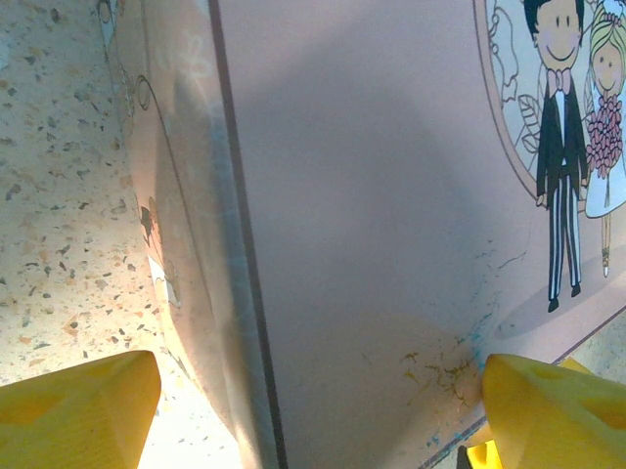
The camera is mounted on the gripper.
From where the camera sits, does the surface at <476, 81> lie nearer than the surface at <77, 361>? Answer yes or no.
=> yes
distance camera the surface at <202, 227>
[cm] Just the number.
=> 6.6
Guess how far the surface at <442, 164> is from the lens. [cm] Just the number.
=> 8.0
Checking: how far is the surface at <343, 220> from my camera right now in cm? Just the number.
=> 6.8
How far from the camera would you say the surface at <120, 409> is in cm? Just the number.
=> 7.8
Guess how far the surface at <436, 52> is from the lens. [cm] Just the number.
=> 7.5
